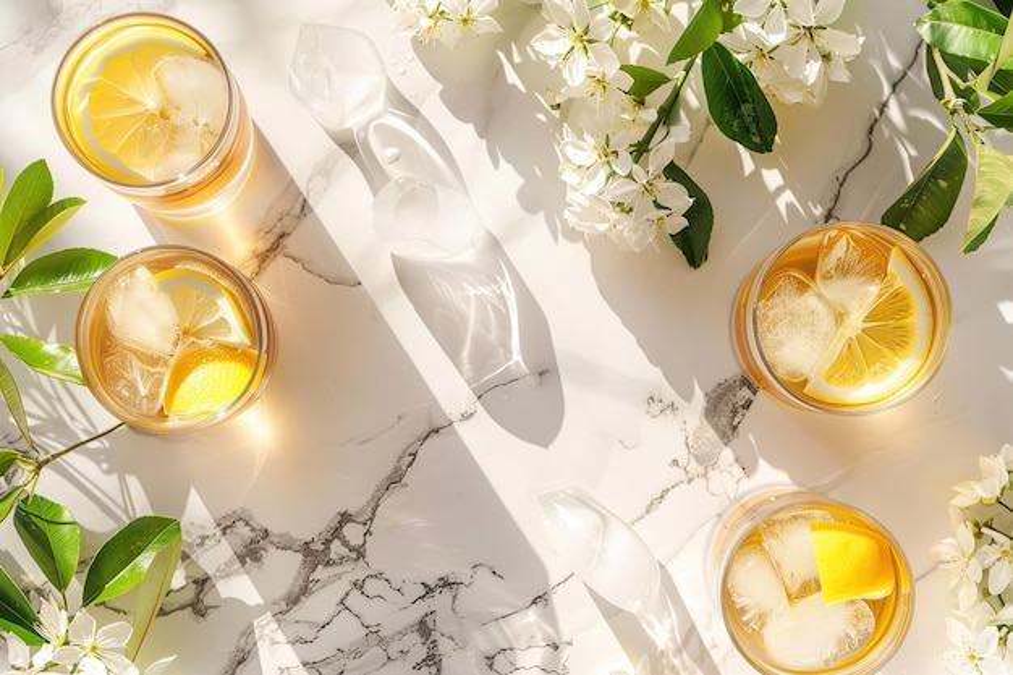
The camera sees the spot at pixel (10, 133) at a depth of 57.8 cm.
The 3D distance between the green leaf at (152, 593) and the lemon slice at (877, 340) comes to 30.6 cm.
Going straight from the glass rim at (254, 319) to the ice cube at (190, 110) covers 8.7 cm.
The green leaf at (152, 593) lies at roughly 56.2 cm from the camera.
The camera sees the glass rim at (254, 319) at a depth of 54.9 cm.
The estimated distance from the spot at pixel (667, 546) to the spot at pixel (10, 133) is 32.1 cm.
